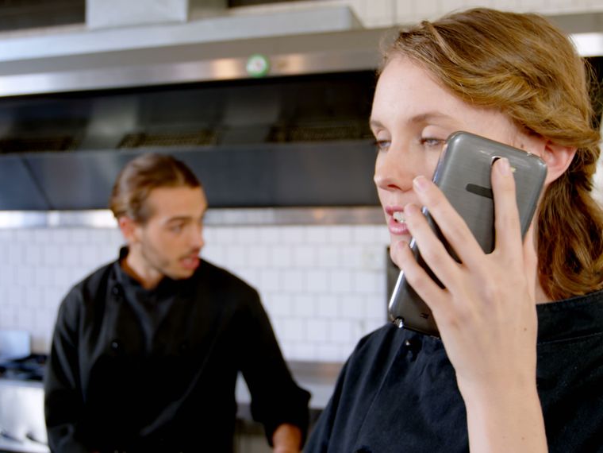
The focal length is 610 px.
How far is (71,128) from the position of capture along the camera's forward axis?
3.42 m

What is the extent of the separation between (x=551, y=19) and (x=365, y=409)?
1857 millimetres

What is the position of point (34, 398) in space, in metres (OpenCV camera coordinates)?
(-1.33, 0.85, 2.97)

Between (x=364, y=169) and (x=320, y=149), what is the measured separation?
292 millimetres

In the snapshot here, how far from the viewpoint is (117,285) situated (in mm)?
2119

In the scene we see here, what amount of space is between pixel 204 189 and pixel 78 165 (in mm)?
698

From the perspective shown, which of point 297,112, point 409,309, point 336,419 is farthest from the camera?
point 297,112

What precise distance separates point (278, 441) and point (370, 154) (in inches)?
57.5

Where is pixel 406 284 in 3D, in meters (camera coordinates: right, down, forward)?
(0.13, 0.07, 0.77)

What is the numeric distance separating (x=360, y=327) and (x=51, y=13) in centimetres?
275

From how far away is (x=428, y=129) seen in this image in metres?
0.81

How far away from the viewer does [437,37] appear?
0.86 meters

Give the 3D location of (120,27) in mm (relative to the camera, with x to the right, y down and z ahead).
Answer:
(-867, -955, 2894)

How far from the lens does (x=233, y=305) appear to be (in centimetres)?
208

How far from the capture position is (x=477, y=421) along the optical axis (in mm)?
650

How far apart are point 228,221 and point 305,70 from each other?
1258 millimetres

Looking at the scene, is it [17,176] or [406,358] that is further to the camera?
[17,176]

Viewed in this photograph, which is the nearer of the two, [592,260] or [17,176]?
[592,260]

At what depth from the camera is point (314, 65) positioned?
256 centimetres

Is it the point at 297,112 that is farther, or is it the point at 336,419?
the point at 297,112

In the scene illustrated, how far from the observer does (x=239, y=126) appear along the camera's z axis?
3169 mm

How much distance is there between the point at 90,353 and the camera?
2005 mm

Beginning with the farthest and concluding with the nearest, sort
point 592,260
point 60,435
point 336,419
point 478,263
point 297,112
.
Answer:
point 297,112 > point 60,435 > point 336,419 > point 592,260 > point 478,263
